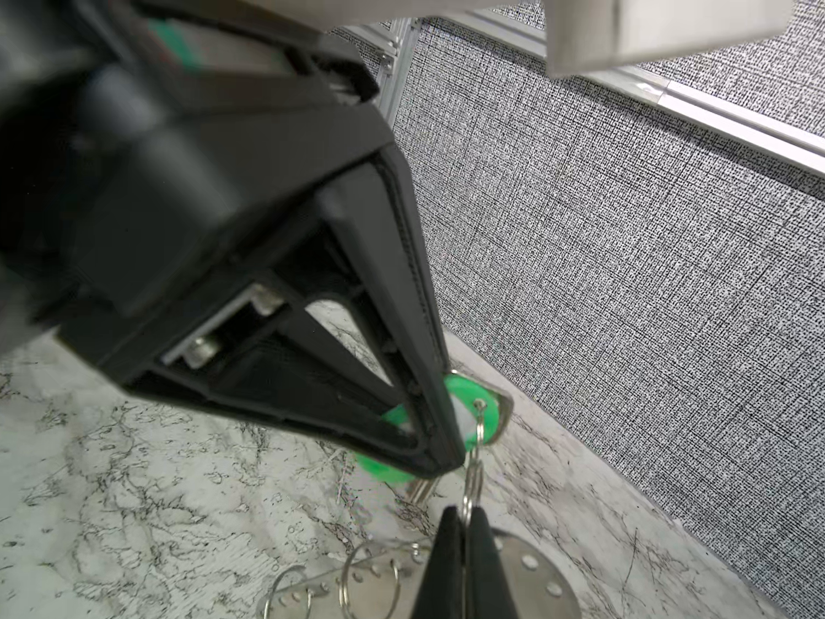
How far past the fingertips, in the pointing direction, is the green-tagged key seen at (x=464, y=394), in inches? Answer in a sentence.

Only counting the approach direction, the green-tagged key seen at (x=464, y=394) is forward of the fingertip plane by 0.8 inches.

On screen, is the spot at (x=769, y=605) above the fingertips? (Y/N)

N.

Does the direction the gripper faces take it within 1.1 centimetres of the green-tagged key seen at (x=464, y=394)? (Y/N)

N

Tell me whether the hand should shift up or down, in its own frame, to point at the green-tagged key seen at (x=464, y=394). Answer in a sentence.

In the end effector's frame, pointing straight at the green-tagged key seen at (x=464, y=394) requires the gripper to move up.

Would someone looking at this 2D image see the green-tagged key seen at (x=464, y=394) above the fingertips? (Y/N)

Y.

